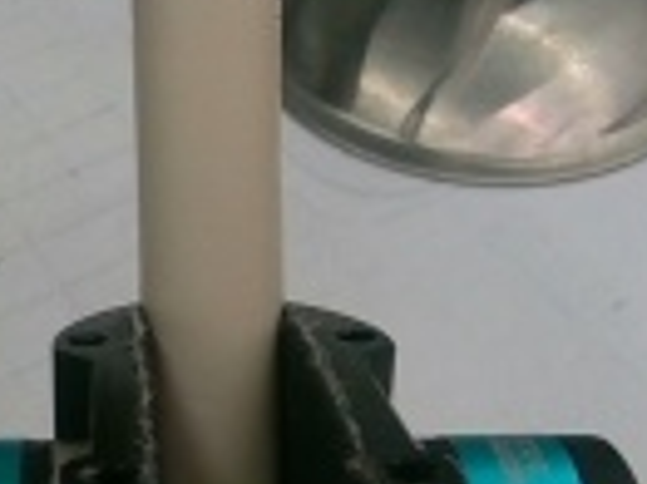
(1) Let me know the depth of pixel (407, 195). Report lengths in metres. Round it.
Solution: 0.32
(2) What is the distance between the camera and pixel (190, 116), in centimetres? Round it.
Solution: 10
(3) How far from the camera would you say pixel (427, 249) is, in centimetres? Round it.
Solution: 31
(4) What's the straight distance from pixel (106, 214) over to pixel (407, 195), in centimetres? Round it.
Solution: 9
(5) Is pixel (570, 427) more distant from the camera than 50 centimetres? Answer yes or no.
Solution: No.
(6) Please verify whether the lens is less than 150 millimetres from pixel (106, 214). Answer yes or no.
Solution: No.
